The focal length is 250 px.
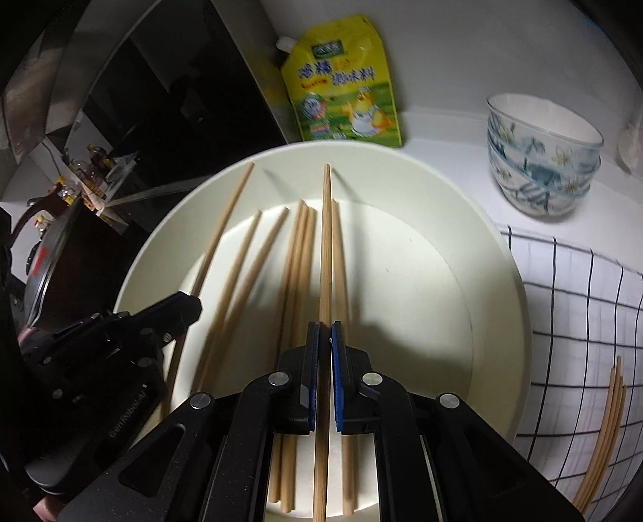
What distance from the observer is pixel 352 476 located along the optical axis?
10.8 centimetres

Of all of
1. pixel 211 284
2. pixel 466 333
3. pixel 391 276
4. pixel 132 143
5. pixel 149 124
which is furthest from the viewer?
pixel 132 143

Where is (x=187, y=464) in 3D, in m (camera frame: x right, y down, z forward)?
(-0.033, 0.047, 0.040)

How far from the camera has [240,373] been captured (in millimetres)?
163

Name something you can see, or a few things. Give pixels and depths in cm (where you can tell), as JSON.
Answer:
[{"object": "large cream plate", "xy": [498, 305], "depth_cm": 10.0}, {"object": "checked cloth", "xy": [583, 288]}]

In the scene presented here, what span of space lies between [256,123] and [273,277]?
0.617 ft

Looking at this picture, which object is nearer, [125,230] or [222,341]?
[222,341]

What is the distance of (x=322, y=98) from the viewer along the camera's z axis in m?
0.239

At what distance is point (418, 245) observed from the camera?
0.559 feet

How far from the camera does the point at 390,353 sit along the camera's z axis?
144mm

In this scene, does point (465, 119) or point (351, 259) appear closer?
point (351, 259)

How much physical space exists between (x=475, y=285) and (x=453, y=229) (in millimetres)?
36

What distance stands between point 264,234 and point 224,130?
0.169m

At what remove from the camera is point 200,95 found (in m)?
0.210

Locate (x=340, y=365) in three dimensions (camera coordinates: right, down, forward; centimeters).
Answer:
(0.6, 3.4, 8.7)

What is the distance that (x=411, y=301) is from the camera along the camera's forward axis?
6.10 inches

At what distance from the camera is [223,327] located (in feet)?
0.598

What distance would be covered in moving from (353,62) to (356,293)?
9.81 inches
